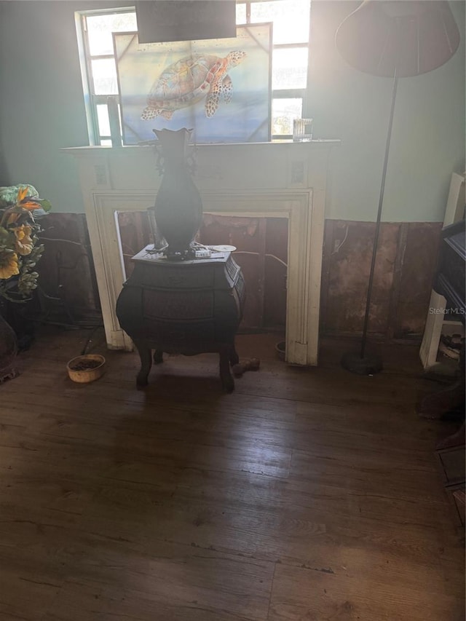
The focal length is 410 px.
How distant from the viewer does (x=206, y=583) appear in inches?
53.7

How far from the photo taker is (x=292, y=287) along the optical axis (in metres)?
2.45

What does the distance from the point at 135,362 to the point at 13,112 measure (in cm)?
183

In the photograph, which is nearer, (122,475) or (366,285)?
(122,475)

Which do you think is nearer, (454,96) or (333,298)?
(454,96)

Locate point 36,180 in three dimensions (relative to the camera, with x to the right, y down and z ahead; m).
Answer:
(-1.37, -0.90, 2.86)

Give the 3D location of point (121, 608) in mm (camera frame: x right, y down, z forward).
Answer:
(-352, 939, 1299)

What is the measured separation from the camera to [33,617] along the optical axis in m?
1.28

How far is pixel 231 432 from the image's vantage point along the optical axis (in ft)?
6.69

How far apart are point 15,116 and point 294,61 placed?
1.83 meters

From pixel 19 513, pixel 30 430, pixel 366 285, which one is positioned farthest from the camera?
pixel 366 285

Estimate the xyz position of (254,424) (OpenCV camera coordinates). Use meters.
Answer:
(0.11, 0.58, 2.08)

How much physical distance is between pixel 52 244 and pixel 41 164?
552mm

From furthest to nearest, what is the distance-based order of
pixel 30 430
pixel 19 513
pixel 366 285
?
pixel 366 285 > pixel 30 430 > pixel 19 513

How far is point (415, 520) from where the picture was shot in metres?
1.56

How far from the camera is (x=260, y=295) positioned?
2854 mm

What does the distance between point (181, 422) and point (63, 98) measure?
214 centimetres

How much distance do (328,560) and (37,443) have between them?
4.64ft

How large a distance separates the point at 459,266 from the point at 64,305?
258 centimetres

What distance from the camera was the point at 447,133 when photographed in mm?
2268

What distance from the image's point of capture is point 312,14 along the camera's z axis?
2211 millimetres

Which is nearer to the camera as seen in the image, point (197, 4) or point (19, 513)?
point (19, 513)

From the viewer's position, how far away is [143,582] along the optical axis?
1375 millimetres
